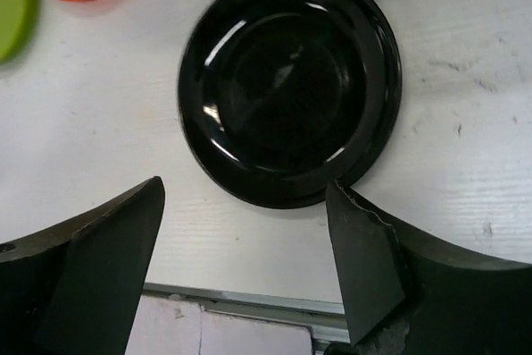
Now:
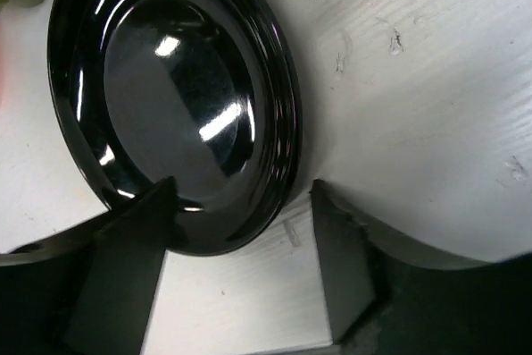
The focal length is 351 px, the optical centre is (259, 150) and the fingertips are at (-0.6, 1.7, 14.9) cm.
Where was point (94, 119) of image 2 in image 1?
[221, 71]
